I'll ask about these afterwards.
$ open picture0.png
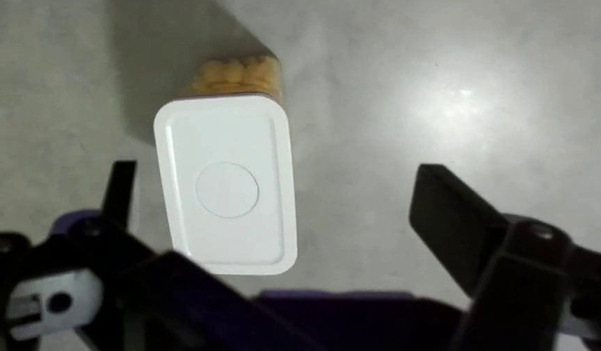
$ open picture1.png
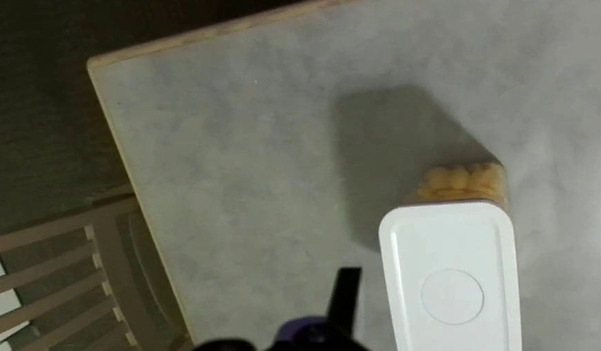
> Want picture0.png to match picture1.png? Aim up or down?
up
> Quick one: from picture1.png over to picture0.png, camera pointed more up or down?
down
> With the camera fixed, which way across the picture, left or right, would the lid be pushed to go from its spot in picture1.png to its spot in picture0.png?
left
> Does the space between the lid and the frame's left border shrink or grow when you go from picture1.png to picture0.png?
shrink
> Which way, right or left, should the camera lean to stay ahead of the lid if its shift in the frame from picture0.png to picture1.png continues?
right
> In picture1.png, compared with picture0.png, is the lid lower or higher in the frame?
lower
